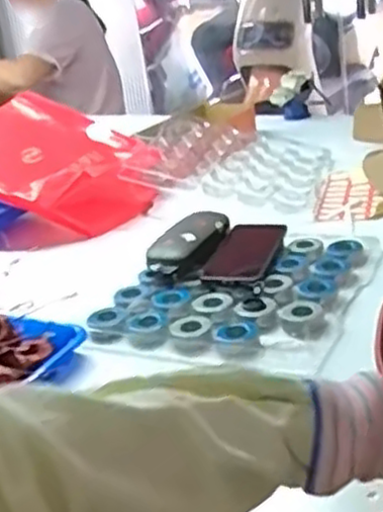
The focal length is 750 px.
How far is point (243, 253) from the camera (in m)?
0.95
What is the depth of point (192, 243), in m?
0.96
